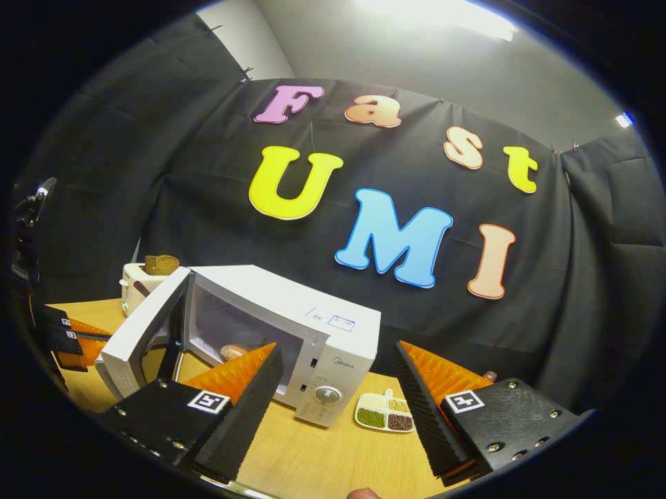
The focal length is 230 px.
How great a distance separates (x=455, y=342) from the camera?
0.605 metres

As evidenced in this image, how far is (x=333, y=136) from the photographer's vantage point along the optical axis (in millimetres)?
749

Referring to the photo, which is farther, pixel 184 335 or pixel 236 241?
pixel 236 241

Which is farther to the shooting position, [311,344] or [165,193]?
[165,193]

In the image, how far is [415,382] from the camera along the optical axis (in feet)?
0.298

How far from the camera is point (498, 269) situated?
0.601 metres

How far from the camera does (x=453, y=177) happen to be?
664 millimetres

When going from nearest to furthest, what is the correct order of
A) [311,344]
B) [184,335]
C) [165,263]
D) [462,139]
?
[311,344] → [184,335] → [165,263] → [462,139]

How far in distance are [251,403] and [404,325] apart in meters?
0.661

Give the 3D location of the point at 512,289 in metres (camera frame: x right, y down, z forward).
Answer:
(0.628, 0.155, 0.578)

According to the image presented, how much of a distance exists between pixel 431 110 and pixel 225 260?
110.4 cm

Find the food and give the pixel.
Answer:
(234, 351)

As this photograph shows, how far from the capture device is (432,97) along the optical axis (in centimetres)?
72.0

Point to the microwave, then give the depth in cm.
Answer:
[337,333], 30.9 cm

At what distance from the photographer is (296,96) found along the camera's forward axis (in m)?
0.814

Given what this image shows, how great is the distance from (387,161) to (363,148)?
103 millimetres

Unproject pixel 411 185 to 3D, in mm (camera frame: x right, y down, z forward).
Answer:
(264, -247, 686)

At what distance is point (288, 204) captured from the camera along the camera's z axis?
2.396 feet

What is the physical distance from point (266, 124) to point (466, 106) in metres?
0.934
